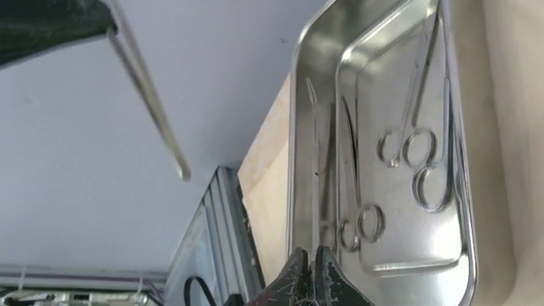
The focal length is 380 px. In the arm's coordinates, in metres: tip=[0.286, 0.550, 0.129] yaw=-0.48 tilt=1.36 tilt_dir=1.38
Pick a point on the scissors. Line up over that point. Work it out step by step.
Scissors: at (391, 160)
Where the gripper would land: (470, 277)
Error right in the image ~ -0.048 m
Error up in the image ~ 0.089 m
Image right, in the arm's axes = (cos(yaw), sin(yaw)) = (cos(-0.48), sin(-0.48)) = (0.887, -0.462)
Image up, in the arm's axes = (-sin(yaw), cos(yaw)) = (0.462, 0.887)
Move = error right * image right + error up * image up = -0.048 * (0.887, -0.462) + 0.089 * (0.462, 0.887) = (-0.001, 0.101) m
New position = tip + move = (0.286, 0.550) + (-0.001, 0.101) = (0.285, 0.651) m
Length of the move = sqrt((-0.001)**2 + 0.101**2) = 0.101 m
Lined up before the move (within 0.02 m)? 0.101 >= 0.02, so no
